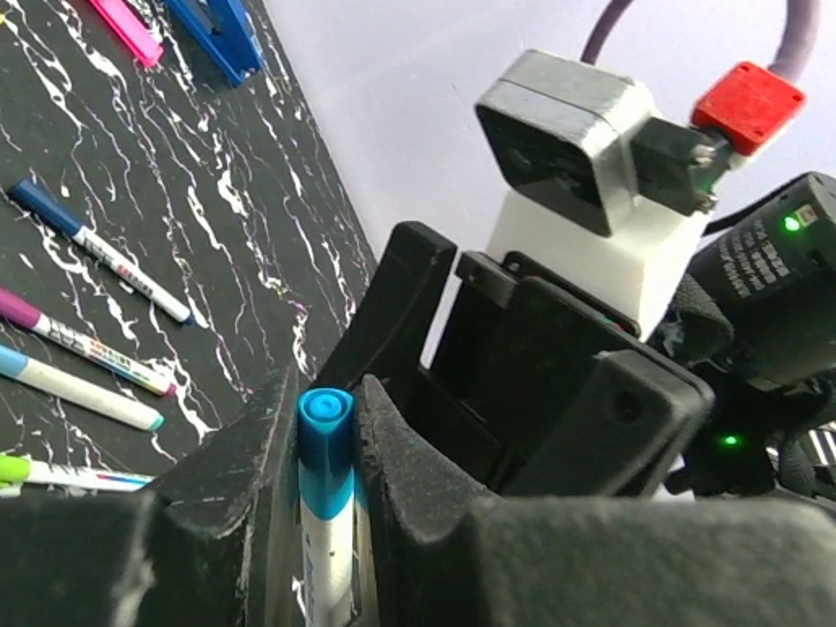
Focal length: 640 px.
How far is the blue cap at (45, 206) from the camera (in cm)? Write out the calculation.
Real size ~ 4.1 cm
Edges: (16, 186), (79, 231)
Apparent size = sqrt((79 - 16)**2 + (231 - 186)**2) = 77 px
Distance = focal length * real size / apparent size = 640 * 4.1 / 77 = 34.1 cm
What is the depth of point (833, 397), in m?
0.225
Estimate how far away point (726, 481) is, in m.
0.249
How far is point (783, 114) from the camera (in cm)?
15.0
